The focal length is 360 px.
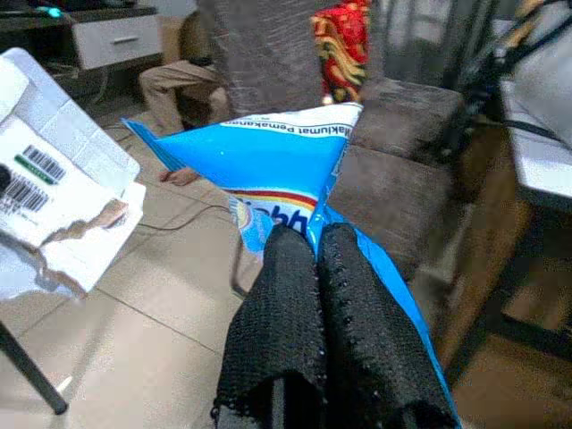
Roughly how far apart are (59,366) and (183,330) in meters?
0.309

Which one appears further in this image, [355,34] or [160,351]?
[355,34]

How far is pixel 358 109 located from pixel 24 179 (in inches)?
7.85

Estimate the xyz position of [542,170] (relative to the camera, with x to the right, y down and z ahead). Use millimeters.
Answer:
(249, -41, 350)

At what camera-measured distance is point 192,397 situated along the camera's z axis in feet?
2.805

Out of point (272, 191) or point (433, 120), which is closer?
point (272, 191)

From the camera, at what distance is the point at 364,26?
1192mm

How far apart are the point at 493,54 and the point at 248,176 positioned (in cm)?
61.7

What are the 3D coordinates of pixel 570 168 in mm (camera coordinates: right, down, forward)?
(279, -43, 353)

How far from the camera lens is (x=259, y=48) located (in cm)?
80.3

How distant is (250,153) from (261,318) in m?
0.053

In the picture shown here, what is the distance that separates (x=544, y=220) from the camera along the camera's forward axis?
388mm

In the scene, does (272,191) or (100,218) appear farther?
(100,218)

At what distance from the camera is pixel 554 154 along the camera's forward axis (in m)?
0.380

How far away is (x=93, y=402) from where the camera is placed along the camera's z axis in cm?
83.4

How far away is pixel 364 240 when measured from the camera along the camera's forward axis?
0.402 feet

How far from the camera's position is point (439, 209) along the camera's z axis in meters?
0.832

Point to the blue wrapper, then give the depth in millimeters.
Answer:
[277,175], 100 millimeters
